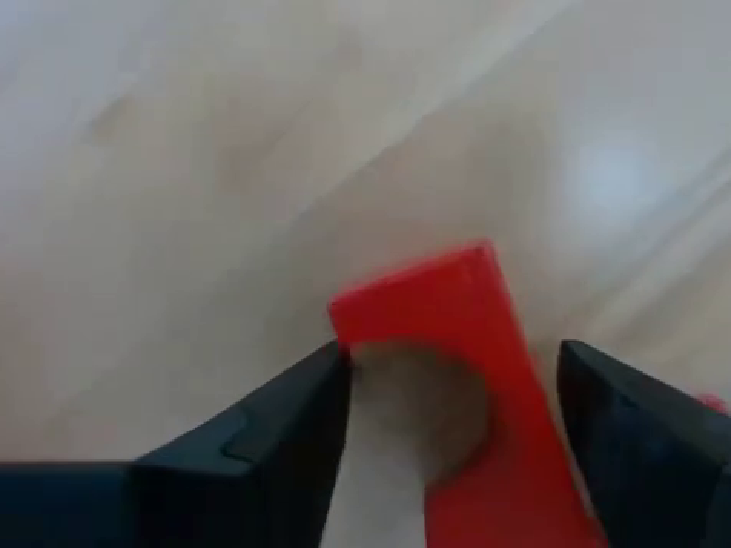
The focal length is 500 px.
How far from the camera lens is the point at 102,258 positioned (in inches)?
4.51

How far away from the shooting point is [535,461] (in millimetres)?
101

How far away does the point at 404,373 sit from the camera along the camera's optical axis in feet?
0.37

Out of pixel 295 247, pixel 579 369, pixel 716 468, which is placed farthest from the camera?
pixel 295 247

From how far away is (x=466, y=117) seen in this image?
10.7cm

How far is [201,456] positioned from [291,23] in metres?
0.09

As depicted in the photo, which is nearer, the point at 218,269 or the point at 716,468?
the point at 716,468

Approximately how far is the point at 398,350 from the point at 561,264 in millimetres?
41

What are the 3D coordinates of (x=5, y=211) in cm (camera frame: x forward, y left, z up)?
(11.5, 7.8, 1.4)

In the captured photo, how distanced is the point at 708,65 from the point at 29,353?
0.16 metres

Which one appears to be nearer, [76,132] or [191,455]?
[191,455]

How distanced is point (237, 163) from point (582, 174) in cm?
7.6

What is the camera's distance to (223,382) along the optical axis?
0.12 m

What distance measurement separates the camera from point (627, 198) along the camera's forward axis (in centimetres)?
10.6

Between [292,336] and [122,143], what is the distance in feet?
0.18

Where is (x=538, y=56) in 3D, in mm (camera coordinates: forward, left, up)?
(105, -38, 48)

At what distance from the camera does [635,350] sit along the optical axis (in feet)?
0.35

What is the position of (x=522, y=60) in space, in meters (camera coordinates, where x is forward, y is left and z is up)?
(0.106, -0.034, 0.047)

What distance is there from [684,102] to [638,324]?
0.05 meters

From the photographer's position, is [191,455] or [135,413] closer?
[191,455]

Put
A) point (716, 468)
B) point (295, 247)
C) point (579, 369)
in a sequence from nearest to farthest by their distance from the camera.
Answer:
point (716, 468) < point (579, 369) < point (295, 247)

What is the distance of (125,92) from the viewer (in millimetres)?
112

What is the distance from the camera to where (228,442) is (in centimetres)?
6.5
